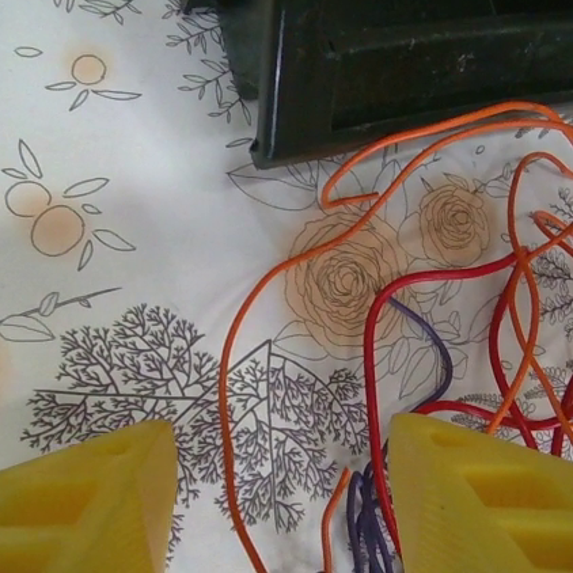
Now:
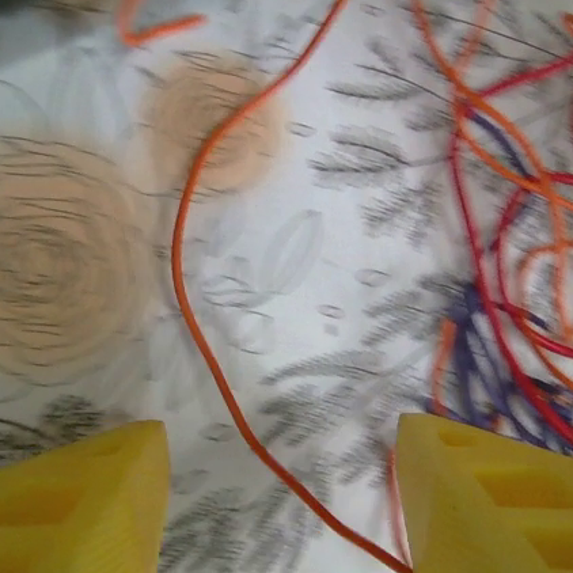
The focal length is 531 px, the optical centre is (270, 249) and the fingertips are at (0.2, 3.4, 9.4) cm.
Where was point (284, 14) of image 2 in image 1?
[507, 161]
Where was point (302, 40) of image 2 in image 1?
[512, 179]
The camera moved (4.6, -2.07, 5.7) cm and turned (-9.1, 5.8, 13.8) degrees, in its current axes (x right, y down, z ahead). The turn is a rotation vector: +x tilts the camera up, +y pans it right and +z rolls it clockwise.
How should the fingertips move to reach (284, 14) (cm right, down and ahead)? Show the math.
In image 1: (507, 161)
Lens distortion: small
Corrected for the turn = (507, 161) rotated by (9.1, -5.8, -13.8) degrees = (417, 28)
Disparity in x = 417 - 284 = 133 px
Pixels from centre = 417 - 270 = 147 px
Depth = (focal length * move right - pixels from centre * move ahead) / disparity = (531 * 4.6 - 147 * 5.7) / 133 = (2442.6 - 837.9) / 133 = 1604.7 / 133 = 12.1 cm
Right of the camera = (x - centre x) * depth / focal length = (284 - 270) * 12.1 / 531 = 0.3 cm
Down from the camera = (y - centre y) * depth / focal length = (14 - 249) * 12.1 / 531 = -5.4 cm
Offset = (right, down, depth) - fingertips = (0.3, -5.4, 12.1) - (0.2, 3.4, 9.4) = (0.1, -8.8, 2.7) cm
Between the fingers? no
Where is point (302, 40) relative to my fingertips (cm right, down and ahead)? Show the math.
In image 1: (512, 179)
Lens distortion: small
Corrected for the turn = (512, 179) rotated by (9.1, -5.8, -13.8) degrees = (425, 45)
Disparity in x = 425 - 302 = 123 px
Pixels from centre = 425 - 270 = 155 px
Depth = (focal length * move right - pixels from centre * move ahead) / disparity = (531 * 4.6 - 155 * 5.7) / 123 = (2442.6 - 883.5) / 123 = 1559.1 / 123 = 12.7 cm
Right of the camera = (x - centre x) * depth / focal length = (302 - 270) * 12.7 / 531 = 0.8 cm
Down from the camera = (y - centre y) * depth / focal length = (40 - 249) * 12.7 / 531 = -5.0 cm
Offset = (right, down, depth) - fingertips = (0.8, -5.0, 12.7) - (0.2, 3.4, 9.4) = (0.6, -8.4, 3.3) cm
Between the fingers? no
